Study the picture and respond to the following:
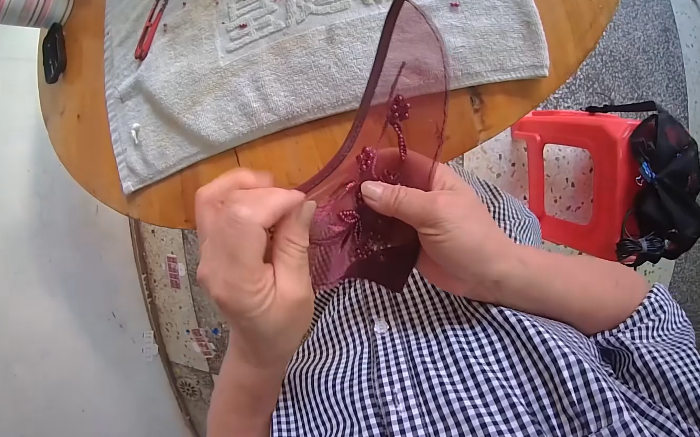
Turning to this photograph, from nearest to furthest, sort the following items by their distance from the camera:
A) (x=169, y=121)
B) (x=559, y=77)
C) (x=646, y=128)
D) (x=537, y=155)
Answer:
(x=559, y=77) → (x=169, y=121) → (x=646, y=128) → (x=537, y=155)

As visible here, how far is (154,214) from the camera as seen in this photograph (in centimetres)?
29.8

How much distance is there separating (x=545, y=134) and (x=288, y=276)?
77.8cm

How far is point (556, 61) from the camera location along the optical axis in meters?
0.20

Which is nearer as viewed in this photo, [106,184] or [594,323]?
[594,323]

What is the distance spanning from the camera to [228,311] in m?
0.15

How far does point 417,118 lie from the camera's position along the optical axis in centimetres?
23.5

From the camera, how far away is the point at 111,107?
281 millimetres

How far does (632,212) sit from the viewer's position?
403 millimetres

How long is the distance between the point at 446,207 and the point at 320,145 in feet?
0.39

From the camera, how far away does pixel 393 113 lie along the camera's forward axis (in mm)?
197

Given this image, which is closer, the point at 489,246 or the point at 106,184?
the point at 489,246

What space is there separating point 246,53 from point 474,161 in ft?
2.67

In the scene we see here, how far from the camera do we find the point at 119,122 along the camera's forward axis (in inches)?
11.09

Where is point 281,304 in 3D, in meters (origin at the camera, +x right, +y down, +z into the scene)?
(-0.036, 0.045, 0.164)

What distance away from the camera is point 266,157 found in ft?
0.87

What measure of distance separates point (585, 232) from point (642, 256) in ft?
0.50

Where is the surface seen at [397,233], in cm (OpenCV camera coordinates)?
(3.5, 1.1, 23.2)

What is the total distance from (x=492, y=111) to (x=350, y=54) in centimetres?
11.7

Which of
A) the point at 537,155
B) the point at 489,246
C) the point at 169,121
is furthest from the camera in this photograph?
the point at 537,155

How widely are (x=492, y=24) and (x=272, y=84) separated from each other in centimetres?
18.1

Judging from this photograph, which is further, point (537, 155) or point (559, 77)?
point (537, 155)

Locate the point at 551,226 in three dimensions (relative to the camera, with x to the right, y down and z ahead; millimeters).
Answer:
(506, 18, 703)
